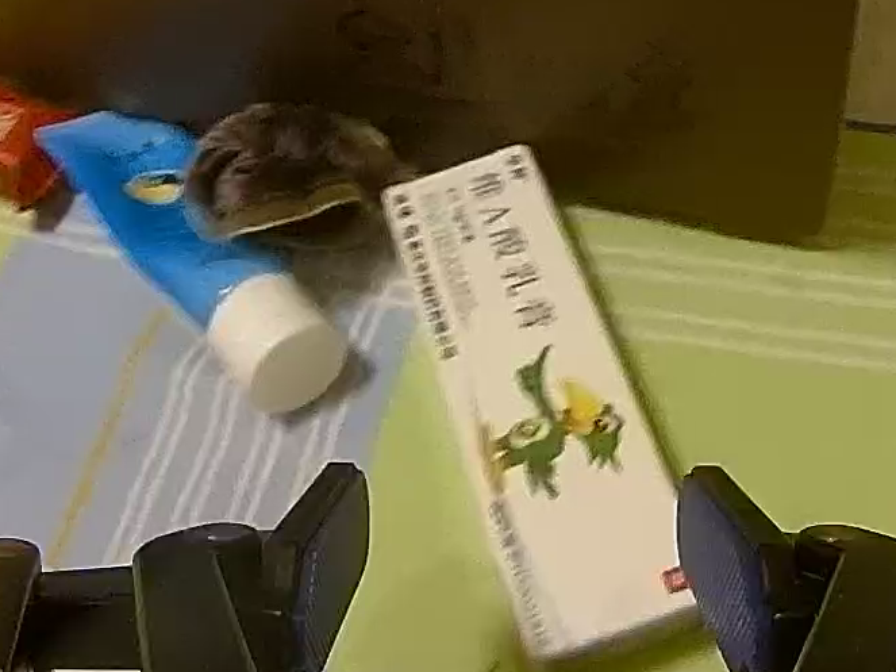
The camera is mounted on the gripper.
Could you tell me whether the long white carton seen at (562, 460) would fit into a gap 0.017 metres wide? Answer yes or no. no
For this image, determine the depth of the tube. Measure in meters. 0.233
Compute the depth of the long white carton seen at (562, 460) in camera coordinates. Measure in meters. 0.207
